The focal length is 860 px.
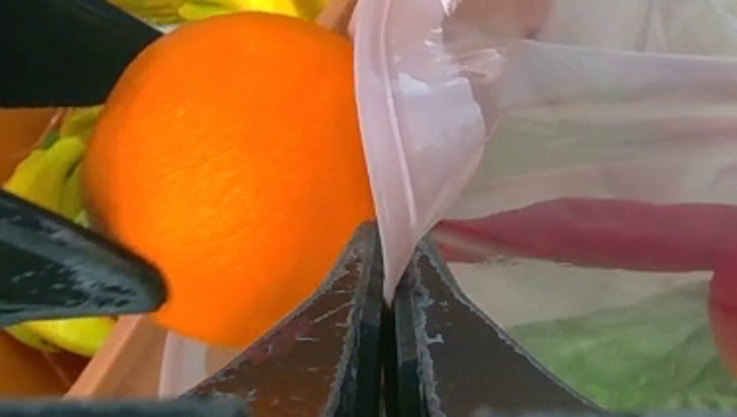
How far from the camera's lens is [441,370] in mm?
86

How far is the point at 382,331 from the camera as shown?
0.104 metres

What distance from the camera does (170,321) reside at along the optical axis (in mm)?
180

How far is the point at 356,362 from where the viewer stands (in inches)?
3.57

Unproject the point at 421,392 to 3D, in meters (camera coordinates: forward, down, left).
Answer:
(0.081, 0.017, -0.005)

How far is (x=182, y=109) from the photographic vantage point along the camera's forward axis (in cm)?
16.5

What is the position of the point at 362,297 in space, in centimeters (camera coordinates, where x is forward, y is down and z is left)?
(10.8, 1.1, 0.1)

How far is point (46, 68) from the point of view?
204mm

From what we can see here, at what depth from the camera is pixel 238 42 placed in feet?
0.563

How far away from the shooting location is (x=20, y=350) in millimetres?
448

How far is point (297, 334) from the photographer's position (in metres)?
0.097

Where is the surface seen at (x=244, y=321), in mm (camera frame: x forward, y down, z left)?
(174, 22, 24)
